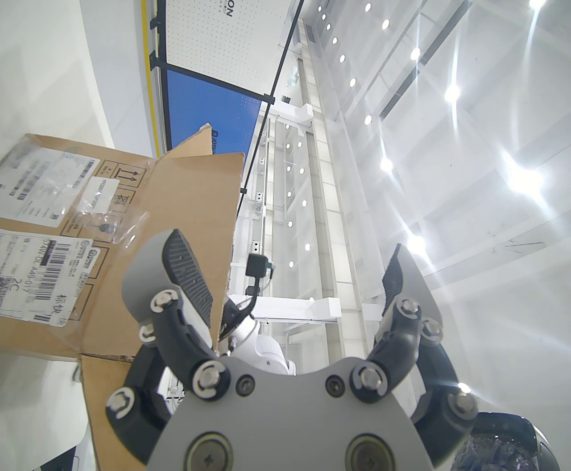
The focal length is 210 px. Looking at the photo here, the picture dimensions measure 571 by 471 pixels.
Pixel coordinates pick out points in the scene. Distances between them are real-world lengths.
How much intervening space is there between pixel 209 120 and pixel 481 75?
12.785ft

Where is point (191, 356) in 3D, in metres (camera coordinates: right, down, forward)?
(-0.033, 0.039, 0.067)

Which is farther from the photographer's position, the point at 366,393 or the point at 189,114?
the point at 189,114

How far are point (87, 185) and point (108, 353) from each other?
182mm

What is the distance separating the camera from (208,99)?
216.1cm

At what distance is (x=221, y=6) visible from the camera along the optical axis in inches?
60.37

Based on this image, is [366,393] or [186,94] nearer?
[366,393]

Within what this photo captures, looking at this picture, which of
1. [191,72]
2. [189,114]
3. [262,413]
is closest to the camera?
[262,413]

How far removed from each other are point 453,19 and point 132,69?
4.756 metres

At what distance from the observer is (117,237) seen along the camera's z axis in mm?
208

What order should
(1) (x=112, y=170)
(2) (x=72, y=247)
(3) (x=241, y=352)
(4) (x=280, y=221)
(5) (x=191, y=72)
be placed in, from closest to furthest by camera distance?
(2) (x=72, y=247) < (1) (x=112, y=170) < (3) (x=241, y=352) < (5) (x=191, y=72) < (4) (x=280, y=221)

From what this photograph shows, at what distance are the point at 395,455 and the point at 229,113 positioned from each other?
9.034 ft

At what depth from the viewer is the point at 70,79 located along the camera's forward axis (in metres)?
0.280

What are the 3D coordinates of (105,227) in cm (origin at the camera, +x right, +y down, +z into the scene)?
(-19.0, -0.8, 20.8)

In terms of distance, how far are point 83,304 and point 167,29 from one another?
245.9cm

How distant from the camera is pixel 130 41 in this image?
1.414 metres

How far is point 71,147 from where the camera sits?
0.242 m

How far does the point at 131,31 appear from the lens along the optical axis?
4.524 ft

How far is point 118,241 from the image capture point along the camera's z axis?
20.6cm

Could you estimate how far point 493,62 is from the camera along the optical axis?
2656 mm

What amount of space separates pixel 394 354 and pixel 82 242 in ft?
0.872

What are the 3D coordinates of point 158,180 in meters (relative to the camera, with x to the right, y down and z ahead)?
(-0.166, -0.069, 0.259)

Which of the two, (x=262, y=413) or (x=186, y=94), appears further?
(x=186, y=94)
